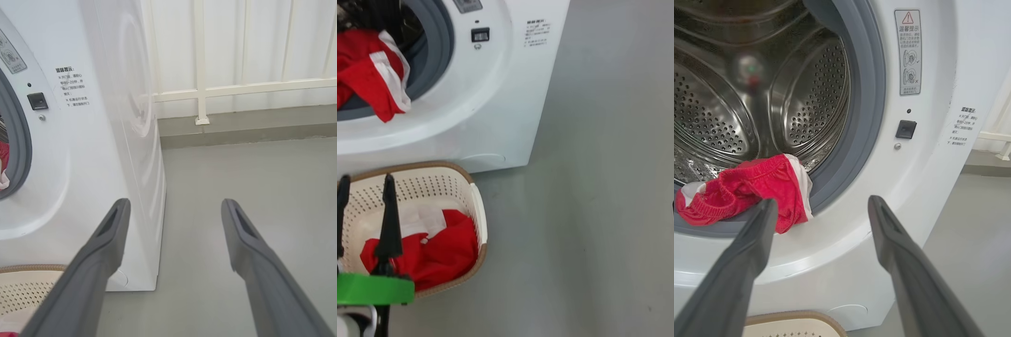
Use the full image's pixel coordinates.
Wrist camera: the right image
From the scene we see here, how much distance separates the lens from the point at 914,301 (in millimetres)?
60

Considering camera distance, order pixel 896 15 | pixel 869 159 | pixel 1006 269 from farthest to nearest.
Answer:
pixel 1006 269, pixel 869 159, pixel 896 15

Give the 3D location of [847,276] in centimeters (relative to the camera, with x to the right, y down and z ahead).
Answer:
(0.9, 18.0, 36.9)

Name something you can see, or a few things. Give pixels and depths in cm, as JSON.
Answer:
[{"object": "steel drum", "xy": [718, 107], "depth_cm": 55.4}]

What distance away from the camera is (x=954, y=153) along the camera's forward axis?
0.995ft

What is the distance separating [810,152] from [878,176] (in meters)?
0.353

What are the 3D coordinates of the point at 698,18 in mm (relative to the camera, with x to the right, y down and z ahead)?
(-297, -309, 457)

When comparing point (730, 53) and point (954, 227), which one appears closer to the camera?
point (730, 53)

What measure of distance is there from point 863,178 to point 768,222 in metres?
0.227

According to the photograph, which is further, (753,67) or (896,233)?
(753,67)

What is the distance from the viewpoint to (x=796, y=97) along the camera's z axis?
1.874ft

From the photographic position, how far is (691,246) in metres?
0.286

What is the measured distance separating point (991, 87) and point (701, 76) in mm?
567

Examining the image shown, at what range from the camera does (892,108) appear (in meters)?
0.271

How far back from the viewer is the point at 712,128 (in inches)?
22.58

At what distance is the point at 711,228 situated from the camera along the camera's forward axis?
0.925 ft

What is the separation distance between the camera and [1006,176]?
5.174 feet

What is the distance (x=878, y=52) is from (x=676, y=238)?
1.072 feet
